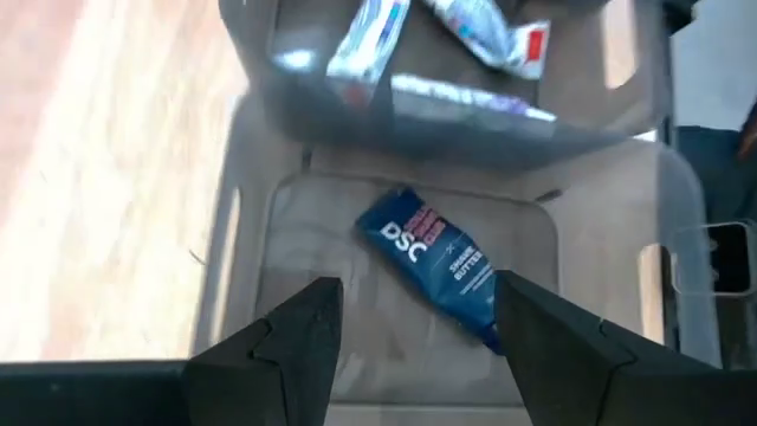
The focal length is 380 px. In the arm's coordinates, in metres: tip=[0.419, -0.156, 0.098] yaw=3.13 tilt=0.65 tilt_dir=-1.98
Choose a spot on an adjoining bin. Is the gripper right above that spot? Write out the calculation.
Adjoining bin: at (473, 133)
Where the gripper would land: (349, 297)
Offset right in the picture: about 0.042 m
Offset up in the picture: about 0.068 m
Picture right, in the arm's axes = (cos(yaw), sin(yaw)) = (cos(3.13), sin(3.13)) = (-1.000, 0.012)
Picture up, in the arm's axes = (-sin(yaw), cos(yaw)) = (-0.012, -1.000)
Move = offset right * picture right + offset up * picture up = 0.042 * (-1.000, 0.012) + 0.068 * (-0.012, -1.000) = (-0.043, -0.067) m
Target = tip + move = (0.419, -0.156) + (-0.043, -0.067) = (0.376, -0.223) m
Distance to move = sqrt((-0.043)^2 + (-0.067)^2) = 0.080 m
Lined up (within 0.02 m)? 0.080 >= 0.02, so no
